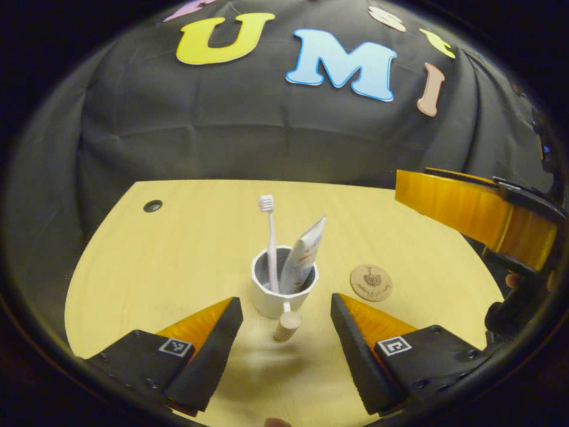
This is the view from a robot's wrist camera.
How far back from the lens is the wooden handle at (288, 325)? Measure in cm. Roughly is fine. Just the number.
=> 14
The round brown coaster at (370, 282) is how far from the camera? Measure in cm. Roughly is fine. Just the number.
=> 32
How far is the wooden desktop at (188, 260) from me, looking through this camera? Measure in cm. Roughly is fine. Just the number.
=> 31
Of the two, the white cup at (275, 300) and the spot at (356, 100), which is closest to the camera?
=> white cup at (275, 300)
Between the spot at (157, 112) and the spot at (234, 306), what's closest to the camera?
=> spot at (234, 306)
